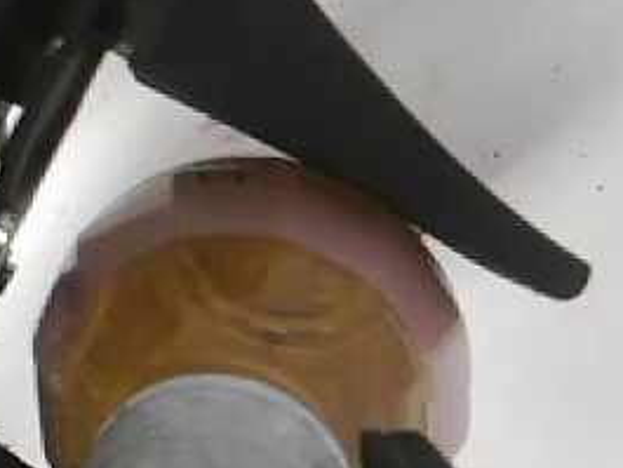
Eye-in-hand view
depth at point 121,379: 143mm.
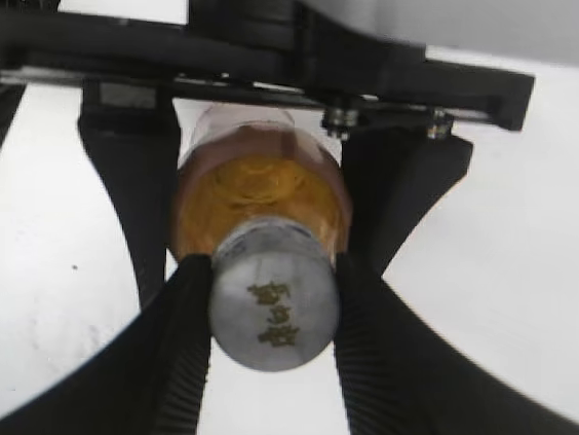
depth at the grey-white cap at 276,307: 108mm.
